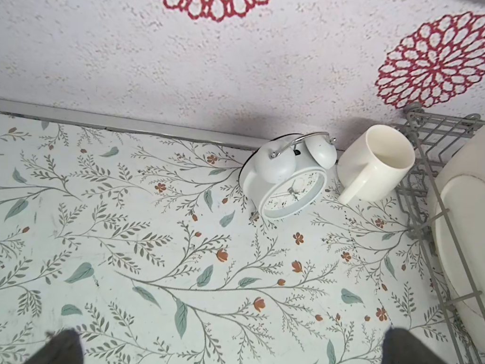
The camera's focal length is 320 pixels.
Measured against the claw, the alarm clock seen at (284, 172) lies right.
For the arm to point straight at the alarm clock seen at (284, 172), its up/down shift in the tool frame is 74 mm down.
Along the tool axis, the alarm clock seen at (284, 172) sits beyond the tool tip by 245 mm.
